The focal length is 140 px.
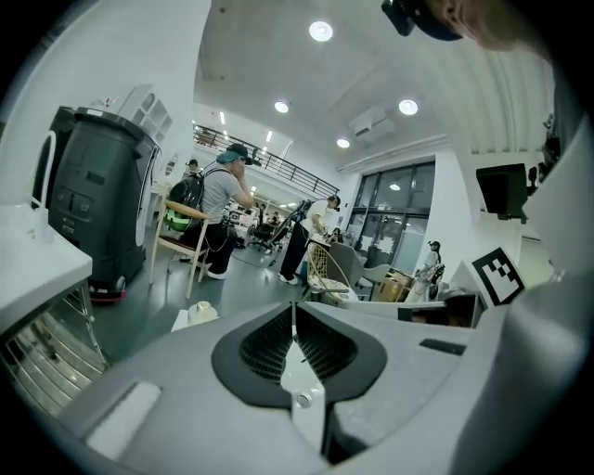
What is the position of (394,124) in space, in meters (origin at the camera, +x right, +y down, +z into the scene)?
(3.263, -3.685, 3.354)

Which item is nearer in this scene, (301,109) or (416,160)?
(416,160)

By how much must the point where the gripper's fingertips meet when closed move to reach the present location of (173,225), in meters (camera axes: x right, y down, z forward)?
(-0.850, -0.119, 0.667)

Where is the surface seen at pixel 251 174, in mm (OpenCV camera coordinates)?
(-1775, -2428, 5210)

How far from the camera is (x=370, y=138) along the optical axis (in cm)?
445.1

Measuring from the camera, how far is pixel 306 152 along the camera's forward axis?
6.017 m

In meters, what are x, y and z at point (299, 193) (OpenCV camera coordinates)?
(0.122, -1.832, 5.937)

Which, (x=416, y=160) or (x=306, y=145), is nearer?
(x=416, y=160)

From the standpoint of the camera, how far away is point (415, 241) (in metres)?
3.406

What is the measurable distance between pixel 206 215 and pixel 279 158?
18.833ft

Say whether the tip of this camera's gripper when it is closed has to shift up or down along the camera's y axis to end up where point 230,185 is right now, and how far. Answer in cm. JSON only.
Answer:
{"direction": "up", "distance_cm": 42.1}

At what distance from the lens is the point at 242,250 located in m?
2.772

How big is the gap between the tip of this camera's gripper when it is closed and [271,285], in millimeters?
1807

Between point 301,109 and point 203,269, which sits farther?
point 301,109

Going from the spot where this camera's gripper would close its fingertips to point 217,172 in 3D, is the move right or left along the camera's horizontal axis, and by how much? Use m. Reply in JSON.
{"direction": "left", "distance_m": 0.575}

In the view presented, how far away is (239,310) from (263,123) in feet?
23.072

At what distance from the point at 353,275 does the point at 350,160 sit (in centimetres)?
663.3

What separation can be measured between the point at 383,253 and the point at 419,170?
10.527 ft

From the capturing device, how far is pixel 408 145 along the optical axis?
3.281 meters

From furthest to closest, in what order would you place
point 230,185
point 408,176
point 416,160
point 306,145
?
point 306,145, point 408,176, point 416,160, point 230,185

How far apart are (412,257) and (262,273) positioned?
4.066 m

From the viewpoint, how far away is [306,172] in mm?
6039

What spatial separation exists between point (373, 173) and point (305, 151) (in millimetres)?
3263

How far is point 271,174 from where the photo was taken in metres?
5.415

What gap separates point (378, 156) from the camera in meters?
4.519

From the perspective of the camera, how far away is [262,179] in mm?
5383

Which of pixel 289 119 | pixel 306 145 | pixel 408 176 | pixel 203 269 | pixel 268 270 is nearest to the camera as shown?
pixel 203 269
